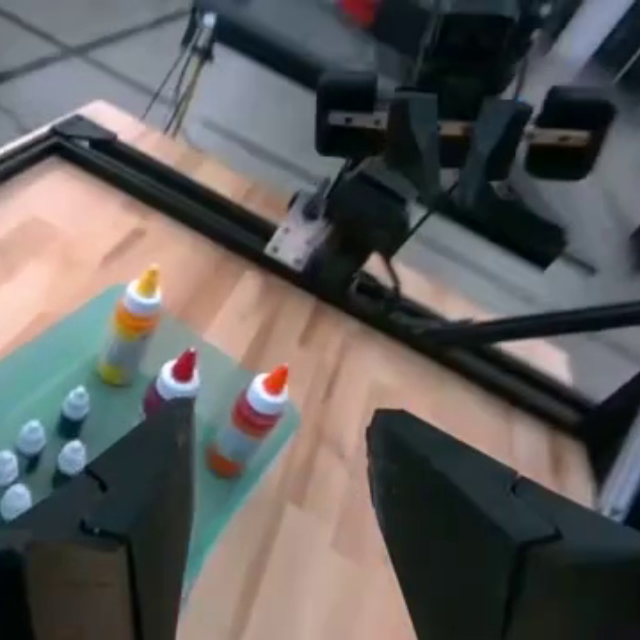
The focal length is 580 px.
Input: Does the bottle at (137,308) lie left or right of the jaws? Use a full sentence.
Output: Aligning the TCP with the bottle at (137,308) requires a shift to the left.
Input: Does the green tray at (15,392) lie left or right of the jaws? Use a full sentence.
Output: Aligning the TCP with the green tray at (15,392) requires a shift to the left.
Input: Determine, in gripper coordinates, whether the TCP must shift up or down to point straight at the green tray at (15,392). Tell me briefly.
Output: The gripper should go down.
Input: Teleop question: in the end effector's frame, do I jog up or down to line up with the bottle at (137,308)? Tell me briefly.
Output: Shift down.
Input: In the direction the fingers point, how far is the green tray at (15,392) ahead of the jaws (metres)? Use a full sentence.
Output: Along where the gripper points, the separation between its tips and the green tray at (15,392) is 0.301 metres.
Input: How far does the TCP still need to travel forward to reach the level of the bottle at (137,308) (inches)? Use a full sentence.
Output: For the fingertips to be even with the bottle at (137,308), the arm must advance 12.1 inches.
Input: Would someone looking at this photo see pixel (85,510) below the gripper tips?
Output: Yes.
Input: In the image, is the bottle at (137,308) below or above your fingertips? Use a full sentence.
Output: In the image, the bottle at (137,308) is above the fingertips.
